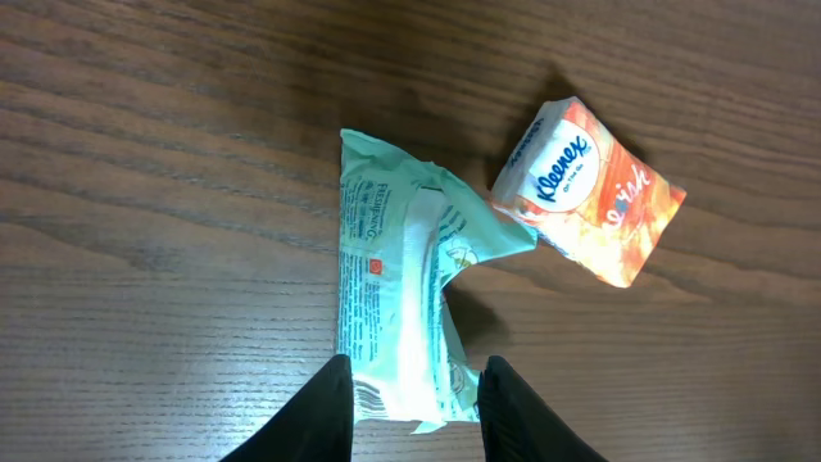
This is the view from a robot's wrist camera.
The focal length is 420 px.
**How long is the orange Kleenex tissue pack at [590, 193], measured along its longest visible side, in centimetres?**
roughly 7 cm

**Verify: width of the orange Kleenex tissue pack at [590, 193] > 2 cm?**
yes

**For this photo, is the green wipes pack at [390, 295] or the orange Kleenex tissue pack at [590, 193] closer to the camera?**
the green wipes pack

